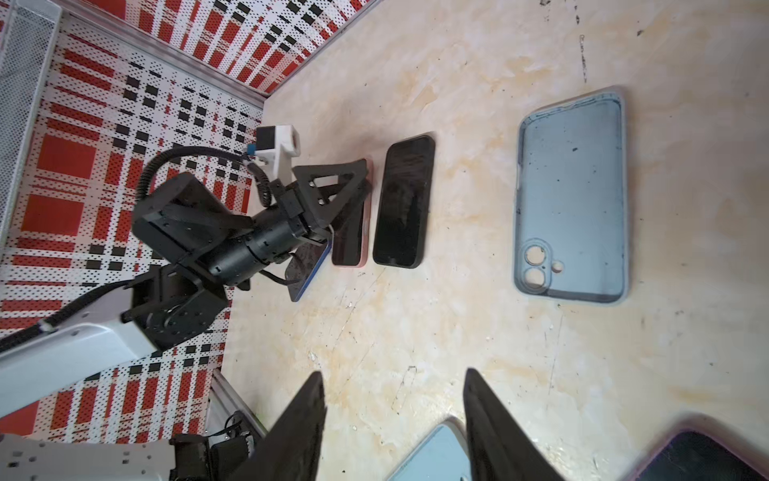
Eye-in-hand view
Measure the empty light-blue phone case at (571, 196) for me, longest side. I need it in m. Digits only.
0.152
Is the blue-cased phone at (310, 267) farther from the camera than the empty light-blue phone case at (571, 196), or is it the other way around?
blue-cased phone
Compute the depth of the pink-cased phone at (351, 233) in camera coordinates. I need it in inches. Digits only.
15.2
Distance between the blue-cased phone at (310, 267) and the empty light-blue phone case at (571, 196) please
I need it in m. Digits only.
0.376
